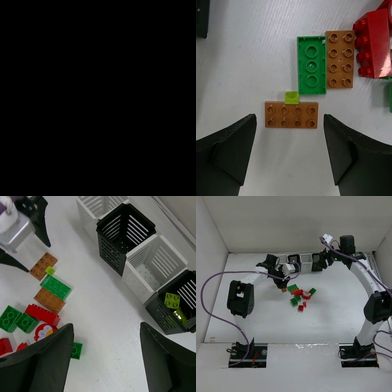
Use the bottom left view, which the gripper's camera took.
| end effector to the white bin at (154, 262) axial | 23.1 cm |
| lateral move to align with the white bin at (154, 262) | right by 9.6 cm |
